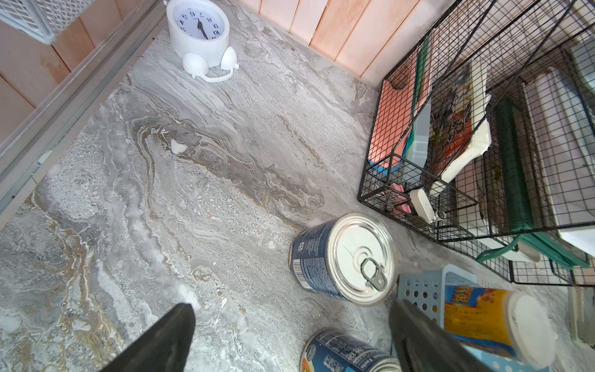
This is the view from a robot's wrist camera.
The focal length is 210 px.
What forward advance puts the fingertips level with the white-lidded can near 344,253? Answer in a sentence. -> Moving straight along its axis, the tool tip reaches the level of the white-lidded can near 344,253 after 9.5 centimetres.
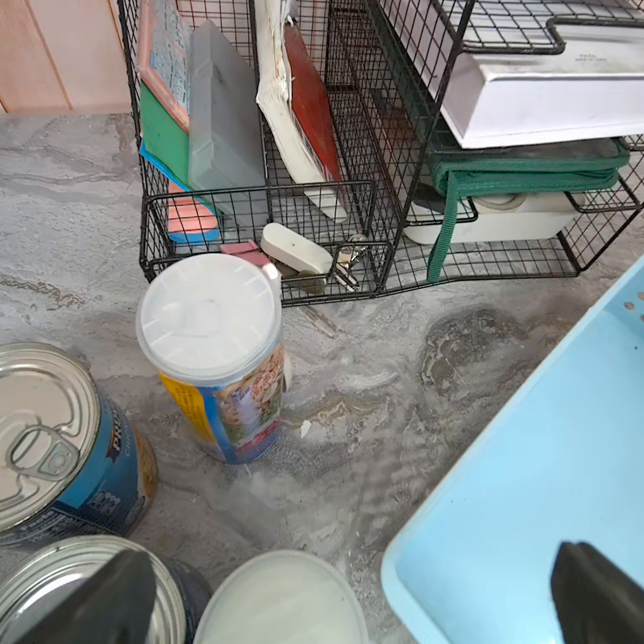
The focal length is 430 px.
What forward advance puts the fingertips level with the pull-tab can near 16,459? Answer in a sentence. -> Moving straight along its axis, the tool tip reaches the level of the pull-tab can near 16,459 after 8.2 centimetres.
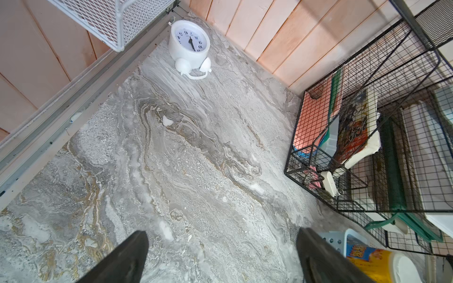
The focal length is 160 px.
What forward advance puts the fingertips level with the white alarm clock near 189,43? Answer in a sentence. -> Moving straight along its axis, the tool tip reaches the level of the white alarm clock near 189,43 after 34.5 centimetres.
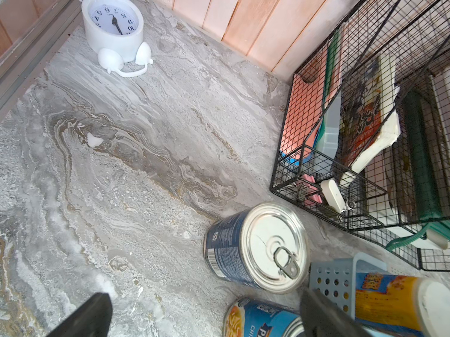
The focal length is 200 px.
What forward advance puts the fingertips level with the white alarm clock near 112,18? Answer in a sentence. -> Moving straight along its axis, the tool tip reaches the level of the white alarm clock near 112,18 after 32.5 centimetres.
